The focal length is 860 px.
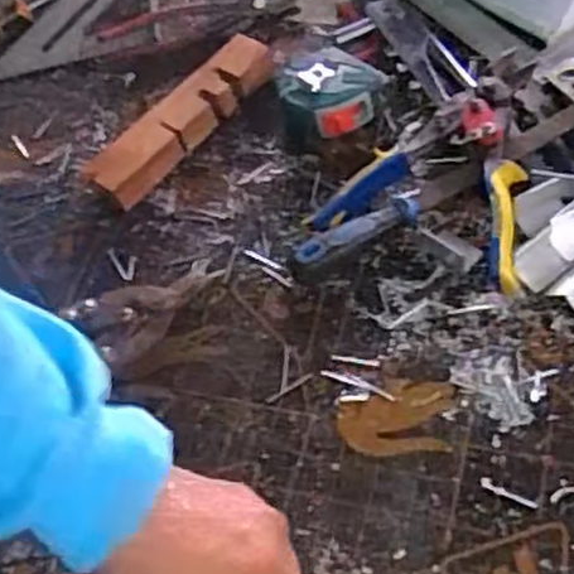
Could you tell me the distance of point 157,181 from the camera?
74.4cm

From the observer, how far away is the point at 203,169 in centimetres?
75.5

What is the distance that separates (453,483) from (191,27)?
520mm

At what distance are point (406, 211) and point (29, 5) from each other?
0.499m

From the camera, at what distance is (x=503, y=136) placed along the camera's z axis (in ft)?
2.197

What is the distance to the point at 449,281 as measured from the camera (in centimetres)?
63.7

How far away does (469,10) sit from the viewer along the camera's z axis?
78.9 cm

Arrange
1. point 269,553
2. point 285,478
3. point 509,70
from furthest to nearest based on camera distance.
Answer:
point 509,70 → point 285,478 → point 269,553

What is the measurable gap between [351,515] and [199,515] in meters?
0.121

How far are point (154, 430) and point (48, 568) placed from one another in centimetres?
15.2

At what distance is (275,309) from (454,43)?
0.312m

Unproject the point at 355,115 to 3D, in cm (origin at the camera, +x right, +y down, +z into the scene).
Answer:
(5.8, -14.7, 72.2)

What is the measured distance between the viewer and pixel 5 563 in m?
0.591

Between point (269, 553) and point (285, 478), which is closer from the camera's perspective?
point (269, 553)

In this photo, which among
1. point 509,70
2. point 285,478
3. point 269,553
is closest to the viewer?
point 269,553

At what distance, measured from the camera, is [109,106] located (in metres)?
0.809

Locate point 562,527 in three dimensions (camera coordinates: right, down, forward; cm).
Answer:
(16.8, 14.6, 52.8)

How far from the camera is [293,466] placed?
23.07 inches

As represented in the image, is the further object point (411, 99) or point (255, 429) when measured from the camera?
point (411, 99)

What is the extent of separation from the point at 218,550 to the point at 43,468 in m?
0.098

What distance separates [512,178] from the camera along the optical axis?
0.637 metres

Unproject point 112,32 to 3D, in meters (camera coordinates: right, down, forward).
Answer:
(-0.169, -0.250, 0.844)
